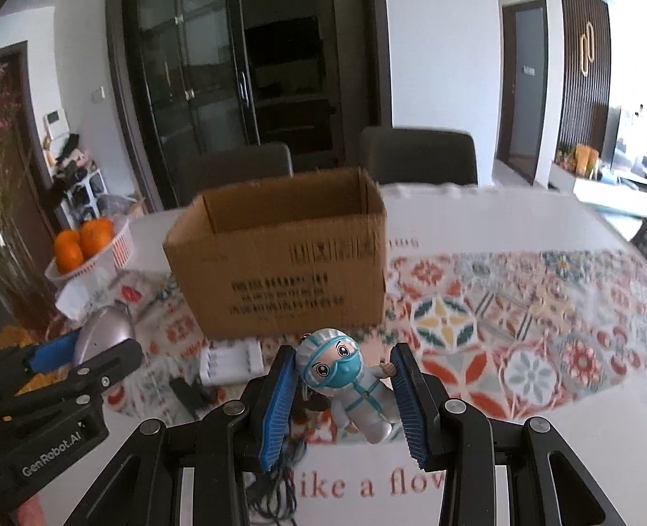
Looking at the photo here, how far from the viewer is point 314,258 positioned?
28.1cm

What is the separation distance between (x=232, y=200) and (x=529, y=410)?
454mm

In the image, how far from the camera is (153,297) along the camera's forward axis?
0.440 meters

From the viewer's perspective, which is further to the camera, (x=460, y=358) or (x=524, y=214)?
(x=524, y=214)

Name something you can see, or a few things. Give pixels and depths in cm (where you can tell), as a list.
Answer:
- dark cabinet doors (206, 94): 135.1 cm
- patterned cloth (504, 330): 31.3 cm
- white table (635, 456)

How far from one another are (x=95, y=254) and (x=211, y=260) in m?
0.401

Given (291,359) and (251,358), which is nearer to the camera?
(291,359)

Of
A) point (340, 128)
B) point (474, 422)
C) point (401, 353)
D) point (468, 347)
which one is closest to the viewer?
point (474, 422)

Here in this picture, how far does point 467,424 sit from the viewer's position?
0.203ft

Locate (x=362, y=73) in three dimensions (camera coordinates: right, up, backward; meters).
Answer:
(0.195, 1.055, -1.358)

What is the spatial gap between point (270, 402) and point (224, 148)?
1.732 meters

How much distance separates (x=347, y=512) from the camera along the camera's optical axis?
18.2 centimetres

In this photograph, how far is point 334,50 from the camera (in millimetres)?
1299

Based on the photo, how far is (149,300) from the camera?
42.8 cm

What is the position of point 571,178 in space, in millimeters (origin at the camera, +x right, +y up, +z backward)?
(2023, 742, -1673)

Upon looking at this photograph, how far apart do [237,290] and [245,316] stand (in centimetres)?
4.0

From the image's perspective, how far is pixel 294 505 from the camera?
0.182 m

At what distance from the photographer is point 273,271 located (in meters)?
0.288
